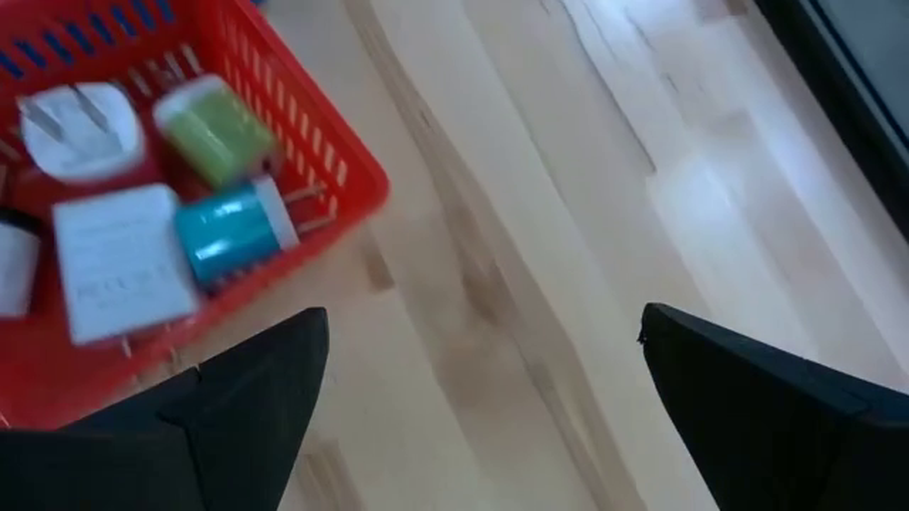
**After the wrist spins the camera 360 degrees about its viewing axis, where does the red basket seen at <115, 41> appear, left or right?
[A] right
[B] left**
B

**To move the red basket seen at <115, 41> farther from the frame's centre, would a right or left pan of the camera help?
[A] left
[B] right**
B

